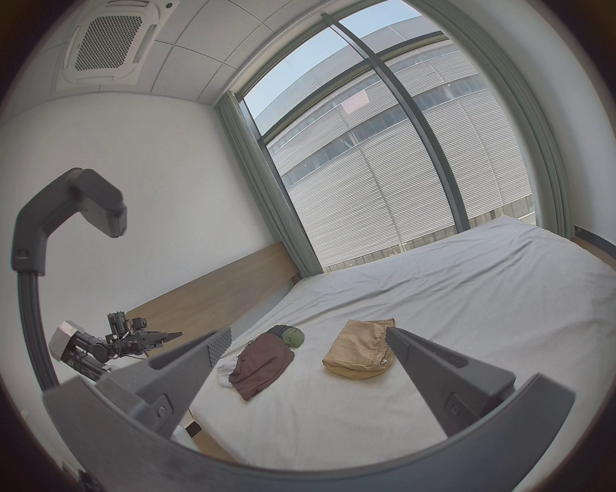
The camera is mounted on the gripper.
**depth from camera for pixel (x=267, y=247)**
5.3 feet

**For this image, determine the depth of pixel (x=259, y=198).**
5.8 feet

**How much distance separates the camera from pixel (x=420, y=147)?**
3.5 feet

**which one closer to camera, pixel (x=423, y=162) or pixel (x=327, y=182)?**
pixel (x=423, y=162)

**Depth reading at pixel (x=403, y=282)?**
2.7 feet

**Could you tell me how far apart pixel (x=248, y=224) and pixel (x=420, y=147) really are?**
5.6 feet

